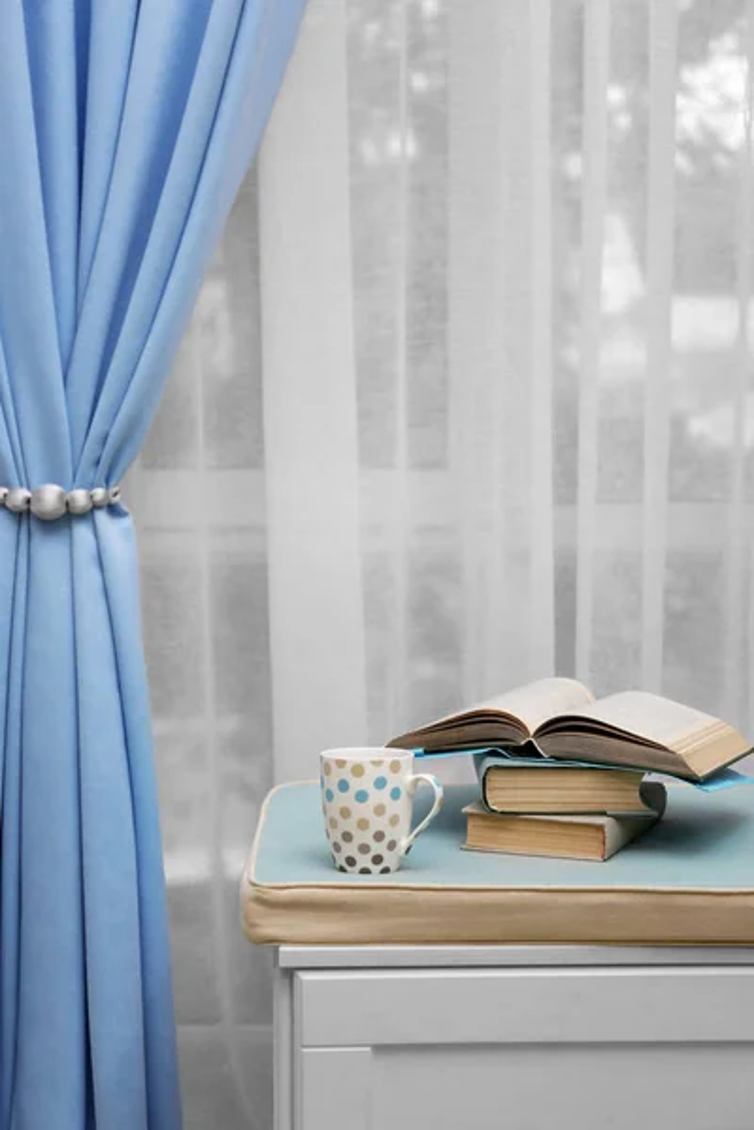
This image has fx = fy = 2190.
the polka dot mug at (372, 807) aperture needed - 0.3 ft.
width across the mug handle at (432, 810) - 0.1 ft.
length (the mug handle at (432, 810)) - 0.2 ft.
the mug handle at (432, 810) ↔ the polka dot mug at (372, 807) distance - 0.3 ft.
